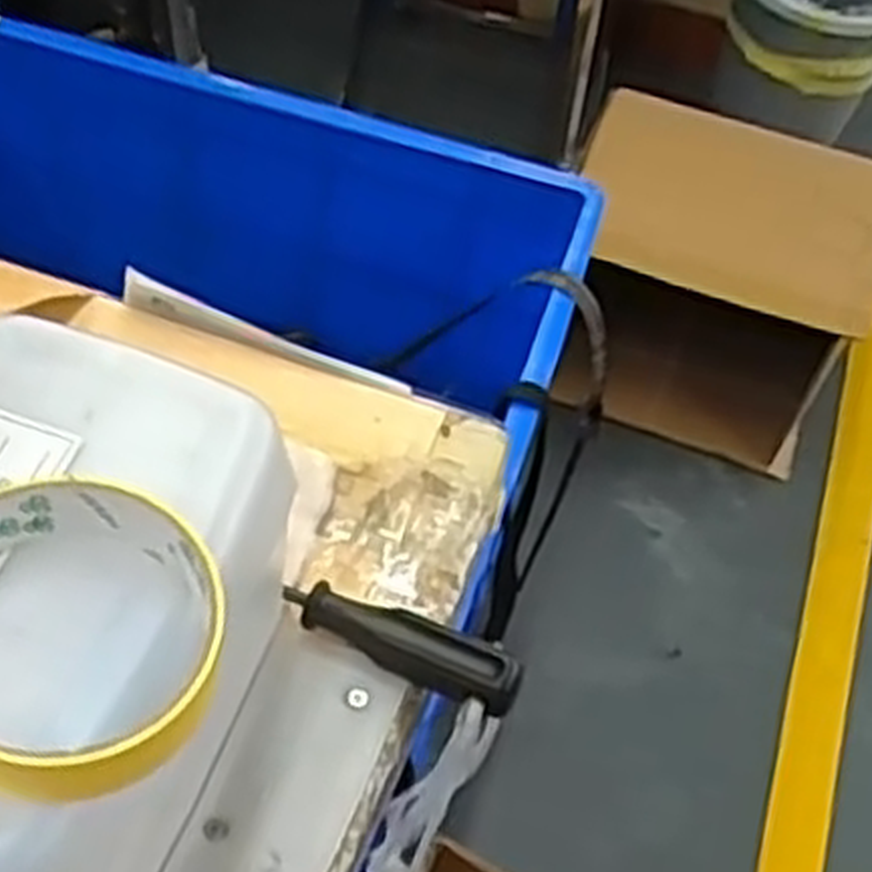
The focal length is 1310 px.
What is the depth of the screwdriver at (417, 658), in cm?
51.3
